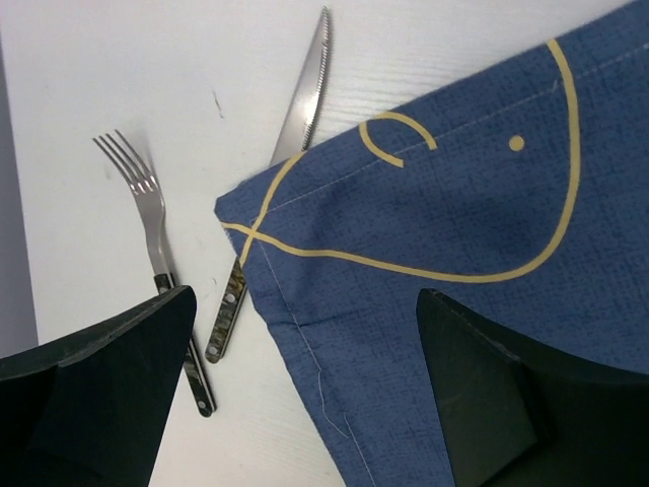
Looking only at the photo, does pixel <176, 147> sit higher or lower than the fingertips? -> Pixel <176, 147> is higher in the photo.
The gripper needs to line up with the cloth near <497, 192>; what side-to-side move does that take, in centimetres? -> 9.0 cm to the right.
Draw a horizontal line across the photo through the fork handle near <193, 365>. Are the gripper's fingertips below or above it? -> The gripper's fingertips appear above the fork handle near <193, 365> in the photo.
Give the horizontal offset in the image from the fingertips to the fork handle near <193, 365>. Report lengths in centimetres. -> Best guess: 8.8 cm to the left.
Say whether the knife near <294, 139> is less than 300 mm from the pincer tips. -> Yes
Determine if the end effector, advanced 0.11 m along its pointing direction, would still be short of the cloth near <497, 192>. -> No
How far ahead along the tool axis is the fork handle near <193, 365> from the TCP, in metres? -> 0.036 m forward.
